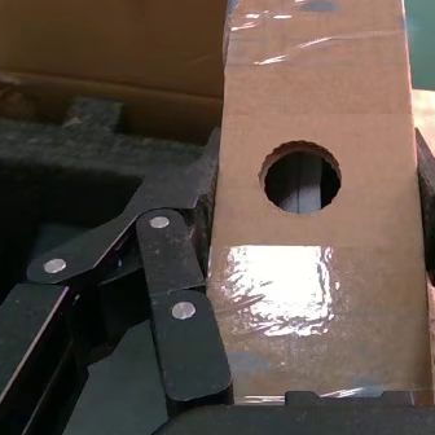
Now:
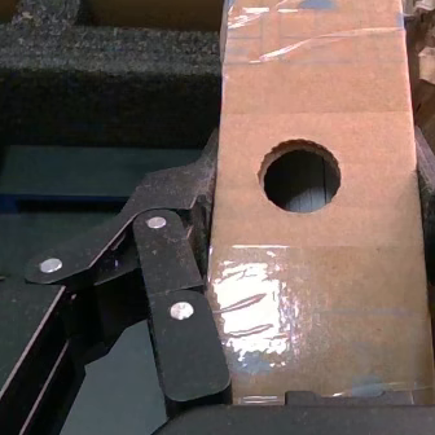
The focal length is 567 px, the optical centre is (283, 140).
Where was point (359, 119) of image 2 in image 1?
moved
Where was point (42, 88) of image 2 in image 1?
[81, 183]
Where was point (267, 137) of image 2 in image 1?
moved
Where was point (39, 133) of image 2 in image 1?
[71, 216]
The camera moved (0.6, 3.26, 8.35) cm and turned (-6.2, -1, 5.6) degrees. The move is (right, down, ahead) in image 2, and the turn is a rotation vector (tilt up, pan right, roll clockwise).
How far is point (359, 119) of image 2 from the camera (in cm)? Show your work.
Same point in image 1: it moved, so can't triangulate
Depth ≈ 14.0 cm
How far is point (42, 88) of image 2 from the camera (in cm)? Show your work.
Same point in image 1: (81, 183)
Lens distortion: small
Corrected for the turn = (81, 183) rotated by (6.2, 1, -5.6) degrees = (95, 140)
Disparity in x = 95 - 42 = 53 px
Pixels from centre = 95 - 283 = -188 px
Depth = (focal length × move right - pixels from centre × move ahead) / disparity = (567 × 0.6 - (-188) × 8.35) / 53 = (340.2 - (-1569.8)) / 53 = 1910 / 53 = 36.0 cm
